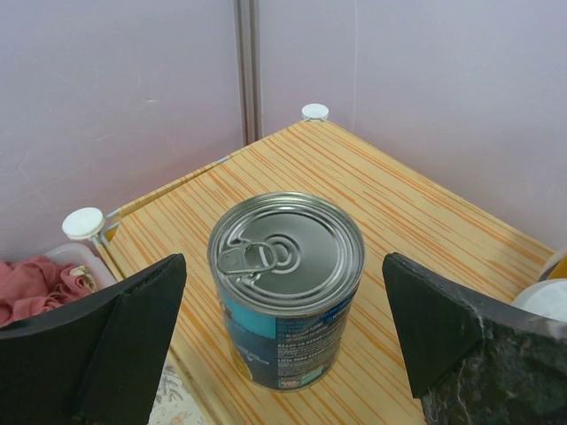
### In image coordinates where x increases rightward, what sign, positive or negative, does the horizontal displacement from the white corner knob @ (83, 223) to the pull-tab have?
Positive

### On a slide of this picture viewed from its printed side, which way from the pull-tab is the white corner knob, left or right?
Left

